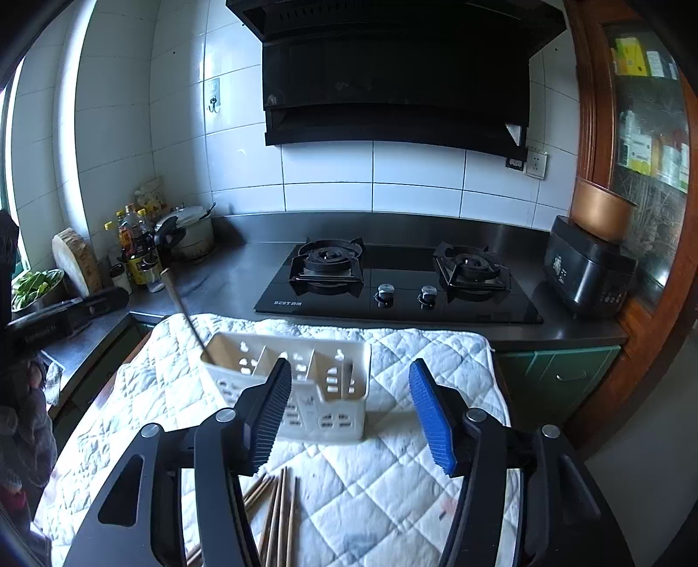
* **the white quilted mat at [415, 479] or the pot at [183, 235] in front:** white quilted mat
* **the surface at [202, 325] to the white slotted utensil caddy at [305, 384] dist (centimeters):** 41
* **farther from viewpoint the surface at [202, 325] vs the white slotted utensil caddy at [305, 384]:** surface at [202, 325]
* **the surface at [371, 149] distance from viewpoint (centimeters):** 82
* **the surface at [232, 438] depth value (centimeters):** 7
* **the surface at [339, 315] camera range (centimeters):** 62
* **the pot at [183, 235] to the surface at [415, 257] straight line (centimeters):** 82
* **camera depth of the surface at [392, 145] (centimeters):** 80
